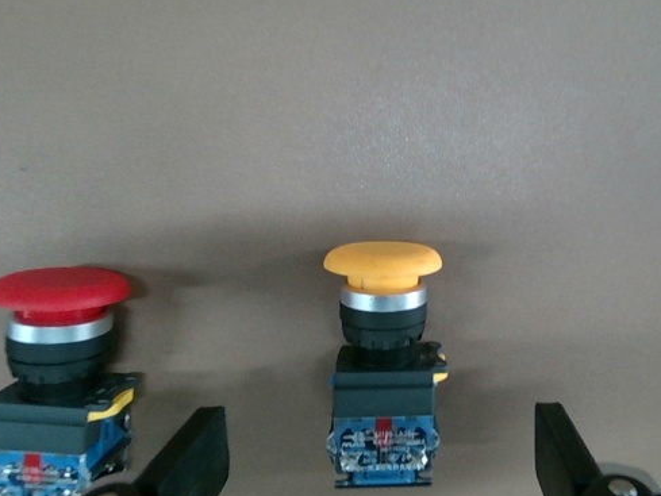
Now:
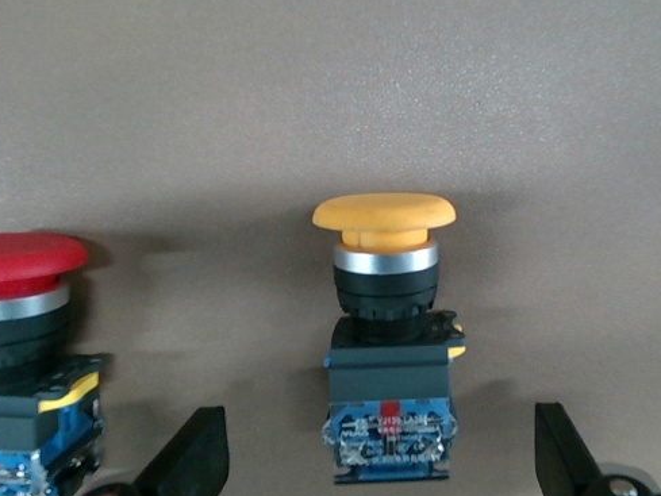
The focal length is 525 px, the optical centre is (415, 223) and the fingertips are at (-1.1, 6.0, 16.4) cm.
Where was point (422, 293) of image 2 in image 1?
[413, 328]
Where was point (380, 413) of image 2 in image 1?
[375, 427]
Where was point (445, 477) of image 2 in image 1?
[429, 483]
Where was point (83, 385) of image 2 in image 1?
[122, 399]
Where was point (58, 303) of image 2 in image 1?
[105, 329]
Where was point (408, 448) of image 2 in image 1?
[398, 457]
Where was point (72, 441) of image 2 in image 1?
[108, 448]
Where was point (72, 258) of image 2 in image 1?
[117, 292]
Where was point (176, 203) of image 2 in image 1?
[205, 244]
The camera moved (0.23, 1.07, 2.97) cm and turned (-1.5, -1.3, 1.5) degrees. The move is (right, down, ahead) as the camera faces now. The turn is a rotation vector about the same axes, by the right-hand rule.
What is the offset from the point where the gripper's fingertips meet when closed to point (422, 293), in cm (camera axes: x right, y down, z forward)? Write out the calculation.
In image 1: (413, 328)
Lens distortion: small
Corrected for the turn = (413, 328) rotated by (1.5, 1.3, -1.5) degrees = (427, 314)
Parallax in y = 314 - 293 = 21 px
Pixels from centre = 314 - 223 = 91 px
Depth = (focal length × move down - pixels from centre × move ahead) / parallax = (525 × 1.07 - 91 × 2.97) / 21 = (561.75 - 270.27) / 21 = 291.48 / 21 = 13.9 cm
Right of the camera = (x - centre x) × depth / focal length = (422 - 415) × 13.9 / 525 = 0.2 cm
Down from the camera = (y - centre y) × depth / focal length = (293 - 223) × 13.9 / 525 = 1.9 cm
From the fingertips = (right, down, depth) - fingertips = (0.2, 1.9, 13.9) - (-1.1, 6.0, 16.4) = (1.3, -4.1, -2.5) cm
Between the fingers? no
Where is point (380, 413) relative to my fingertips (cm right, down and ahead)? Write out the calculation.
In image 1: (375, 427)
Lens distortion: small, but there's too little parallax to triangulate reliably
Depth ≈ 14.3 cm
Right of the camera = (x - centre x) × depth / focal length = (380 - 415) × 14.3 / 525 = -1.0 cm
Down from the camera = (y - centre y) × depth / focal length = (413 - 223) × 14.3 / 525 = 5.2 cm
From the fingertips = (right, down, depth) - fingertips = (-1.0, 5.2, 14.3) - (-1.1, 6.0, 16.4) = (0.1, -0.8, -2.1) cm
Between the fingers? maybe
